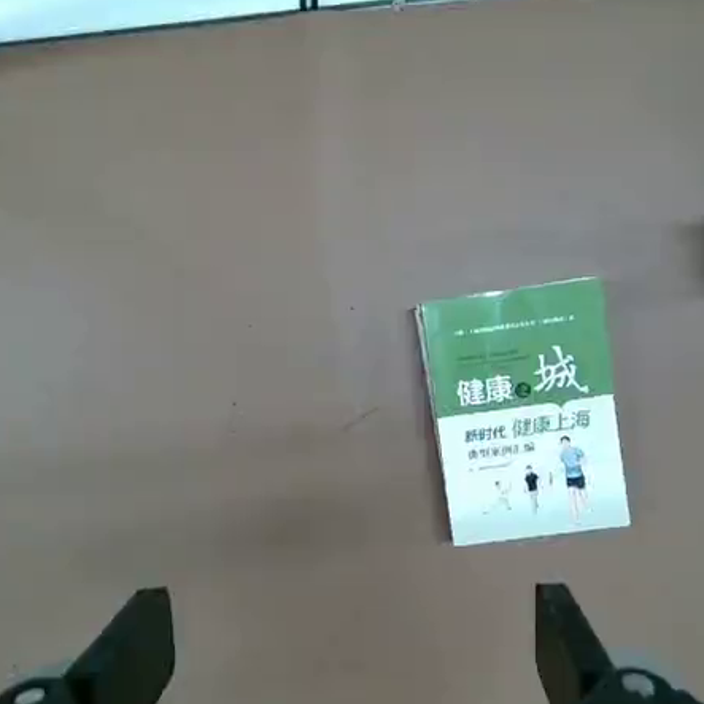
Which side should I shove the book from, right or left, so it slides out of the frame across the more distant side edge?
right

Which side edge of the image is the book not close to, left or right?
left

